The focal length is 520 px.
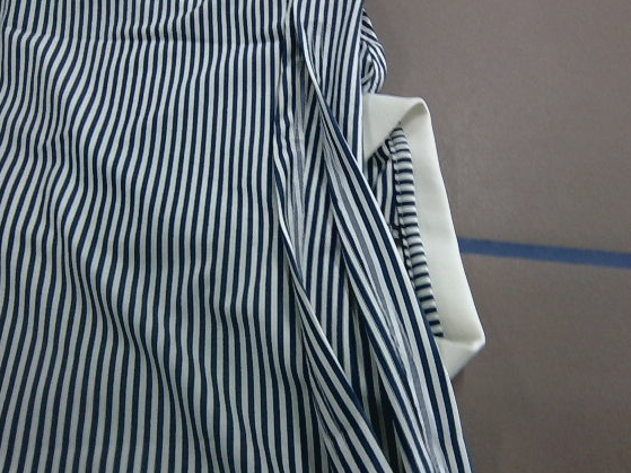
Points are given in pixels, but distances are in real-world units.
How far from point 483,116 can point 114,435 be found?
0.940 ft

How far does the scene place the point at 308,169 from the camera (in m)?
0.31

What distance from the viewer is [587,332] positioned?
28.1cm

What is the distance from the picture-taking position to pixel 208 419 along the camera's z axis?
0.25 metres

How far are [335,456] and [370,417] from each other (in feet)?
0.08

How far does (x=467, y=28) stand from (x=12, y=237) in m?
0.33

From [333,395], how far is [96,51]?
0.906 ft

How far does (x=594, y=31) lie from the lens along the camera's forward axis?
0.38 meters

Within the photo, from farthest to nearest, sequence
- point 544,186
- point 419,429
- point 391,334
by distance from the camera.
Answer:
point 544,186 → point 391,334 → point 419,429

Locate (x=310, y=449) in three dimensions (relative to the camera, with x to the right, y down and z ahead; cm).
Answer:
(-0.2, 10.0, 24.5)

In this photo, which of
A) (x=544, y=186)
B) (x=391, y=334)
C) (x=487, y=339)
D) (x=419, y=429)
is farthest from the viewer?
(x=544, y=186)

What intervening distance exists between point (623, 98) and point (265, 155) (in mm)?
250

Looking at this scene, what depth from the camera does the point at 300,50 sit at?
1.116 ft

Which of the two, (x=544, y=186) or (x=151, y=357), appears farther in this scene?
(x=544, y=186)

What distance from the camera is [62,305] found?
27.7cm

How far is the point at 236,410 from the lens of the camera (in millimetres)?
252

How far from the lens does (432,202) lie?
0.30 metres

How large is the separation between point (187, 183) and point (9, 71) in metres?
0.15

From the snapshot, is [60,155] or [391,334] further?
[60,155]

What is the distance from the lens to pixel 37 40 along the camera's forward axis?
0.36 m

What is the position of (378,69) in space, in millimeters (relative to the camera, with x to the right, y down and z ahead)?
(42, -111, 343)

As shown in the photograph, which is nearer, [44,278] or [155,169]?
[44,278]

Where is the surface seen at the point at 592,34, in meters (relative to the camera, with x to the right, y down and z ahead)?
(0.204, -0.149, 0.380)
